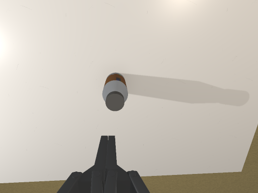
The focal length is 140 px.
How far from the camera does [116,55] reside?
330 mm

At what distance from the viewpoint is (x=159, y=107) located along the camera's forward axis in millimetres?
383

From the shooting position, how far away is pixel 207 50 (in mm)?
344

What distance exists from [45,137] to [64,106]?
0.114 meters

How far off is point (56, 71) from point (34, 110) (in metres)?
0.122

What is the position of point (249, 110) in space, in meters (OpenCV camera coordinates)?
(0.322, 0.039, 0.408)

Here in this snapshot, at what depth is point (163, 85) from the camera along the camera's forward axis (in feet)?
1.192

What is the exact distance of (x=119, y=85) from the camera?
0.830 ft

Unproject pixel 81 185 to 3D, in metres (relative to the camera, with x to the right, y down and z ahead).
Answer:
(-0.034, 0.064, 0.100)

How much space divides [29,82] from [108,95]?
0.234 metres

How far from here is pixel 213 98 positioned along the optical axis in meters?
0.387

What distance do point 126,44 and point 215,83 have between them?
23.8cm

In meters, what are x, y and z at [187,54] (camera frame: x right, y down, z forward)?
(0.132, -0.097, 0.343)

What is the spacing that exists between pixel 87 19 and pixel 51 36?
85 mm

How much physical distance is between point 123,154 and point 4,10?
1.453ft

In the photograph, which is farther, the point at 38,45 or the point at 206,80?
the point at 206,80

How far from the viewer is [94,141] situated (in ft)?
1.323

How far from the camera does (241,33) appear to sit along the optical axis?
13.30 inches

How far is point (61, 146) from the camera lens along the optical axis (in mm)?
400
